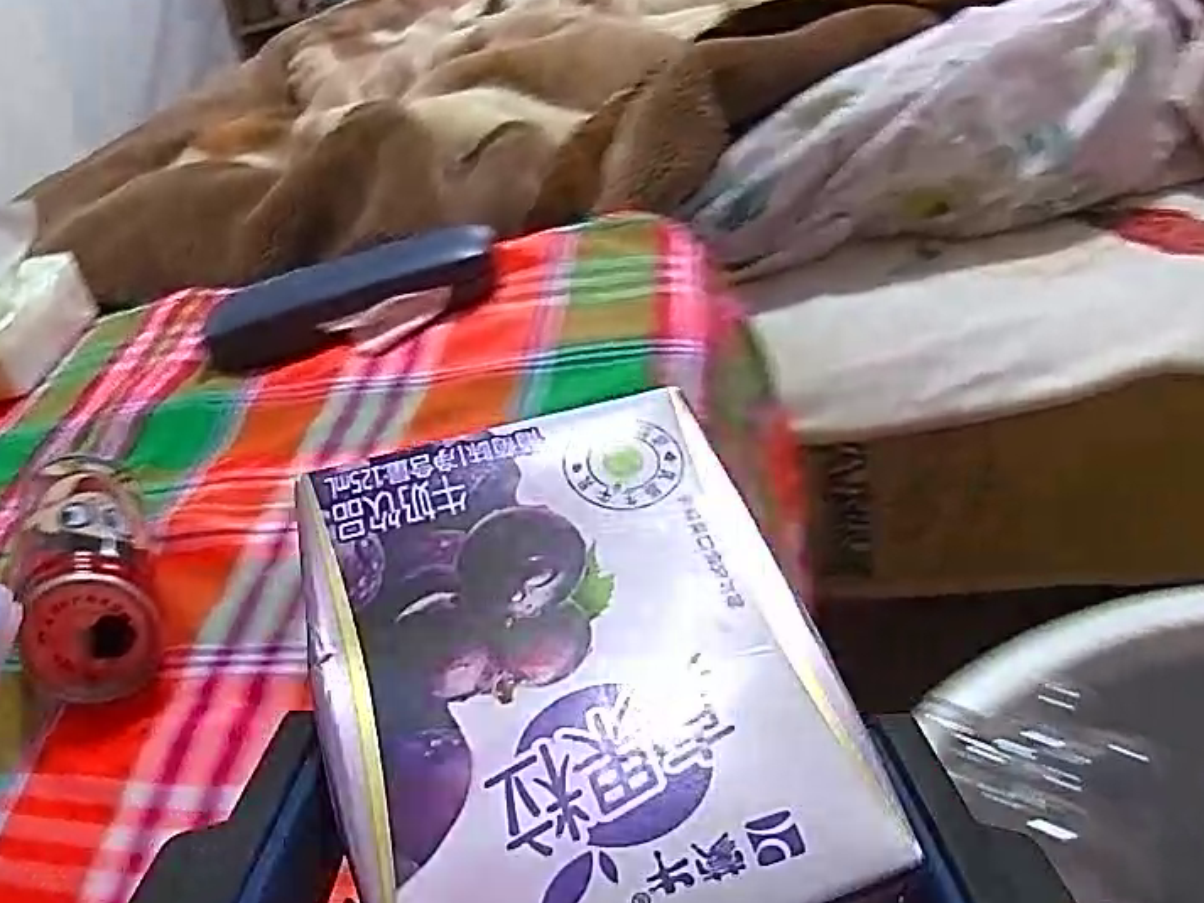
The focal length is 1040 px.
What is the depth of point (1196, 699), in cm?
23.9
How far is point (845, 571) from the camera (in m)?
0.64
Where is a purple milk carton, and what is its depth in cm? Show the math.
Position in the image: (595, 696)
Endpoints: (338, 812), (819, 646)
Size in the image = sqrt((819 - 338)^2 + (812 - 646)^2) = 509 px
True size: about 5.0 cm
Depth = focal length * true size / size in the image = 1040 * 5.0 / 509 = 10.2 cm
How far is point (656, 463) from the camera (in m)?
0.12
